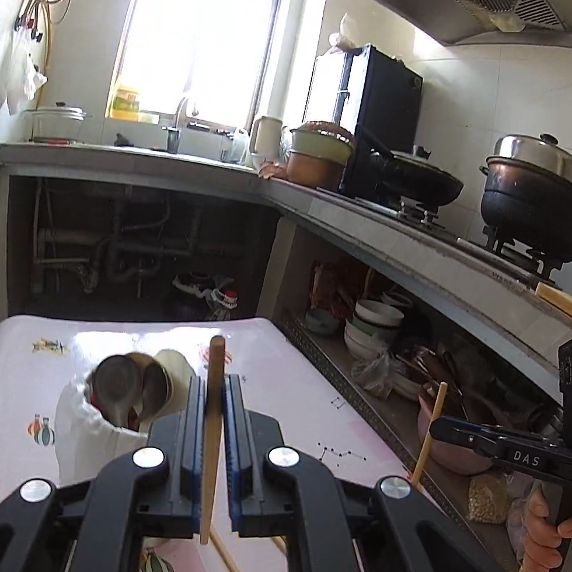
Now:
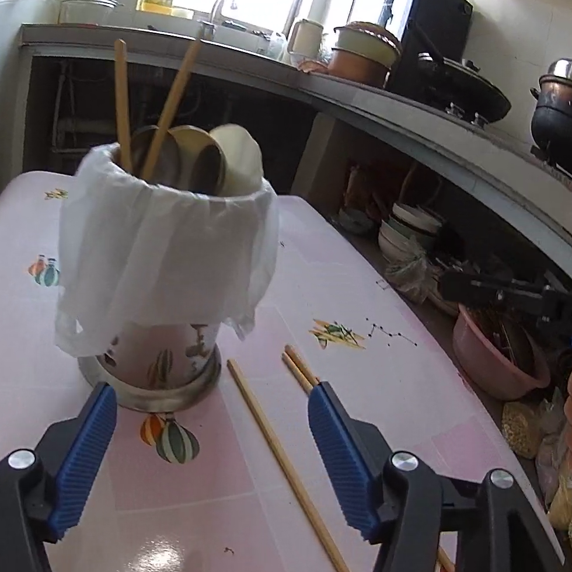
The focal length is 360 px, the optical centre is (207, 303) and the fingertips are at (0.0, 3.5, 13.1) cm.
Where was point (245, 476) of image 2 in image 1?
out of view
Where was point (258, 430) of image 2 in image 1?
[219, 555]
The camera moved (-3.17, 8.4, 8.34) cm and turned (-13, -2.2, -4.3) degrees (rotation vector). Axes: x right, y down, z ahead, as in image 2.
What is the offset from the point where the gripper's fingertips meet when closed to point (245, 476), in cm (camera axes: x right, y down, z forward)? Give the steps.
In image 1: out of view, so can't triangulate
Depth ≈ 22.9 cm
Right of the camera ≈ 2.6 cm
Down from the camera ≈ 12.1 cm
Offset = (right, down, depth) − fingertips = (2.6, 12.1, 22.9) − (0.0, 3.5, 13.1) = (2.6, 8.6, 9.8) cm
Would closing now pinch that exact spot? no
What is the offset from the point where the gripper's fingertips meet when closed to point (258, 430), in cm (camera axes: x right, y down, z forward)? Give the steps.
In image 1: (219, 555)
Lens distortion: too large to triangulate
Depth ≈ 26.4 cm
Right of the camera ≈ 3.9 cm
Down from the camera ≈ 9.8 cm
Offset = (right, down, depth) − fingertips = (3.9, 9.8, 26.4) − (0.0, 3.5, 13.1) = (3.9, 6.3, 13.3) cm
Would closing now pinch that exact spot? no
